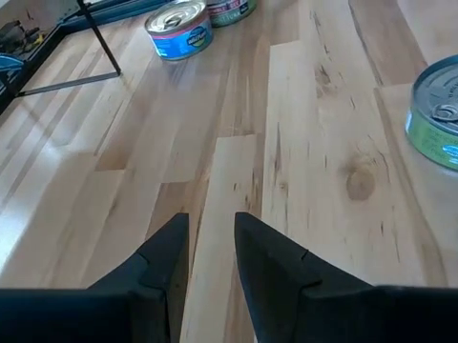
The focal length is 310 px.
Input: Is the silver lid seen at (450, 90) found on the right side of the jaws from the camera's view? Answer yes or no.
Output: Yes
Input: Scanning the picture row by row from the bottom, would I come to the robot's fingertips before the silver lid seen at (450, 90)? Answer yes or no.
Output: Yes.
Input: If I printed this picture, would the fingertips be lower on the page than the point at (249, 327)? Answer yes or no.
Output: No.
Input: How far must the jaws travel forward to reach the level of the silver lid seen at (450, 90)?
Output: 0.108 metres.
